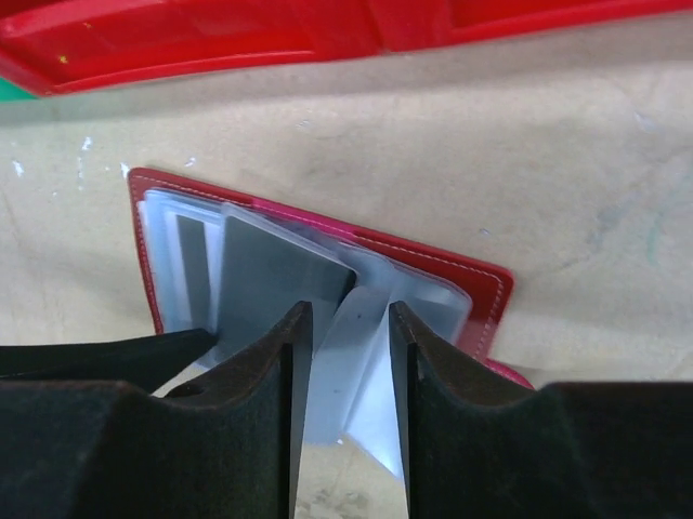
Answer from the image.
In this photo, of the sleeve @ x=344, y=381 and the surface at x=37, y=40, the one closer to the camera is the surface at x=37, y=40.
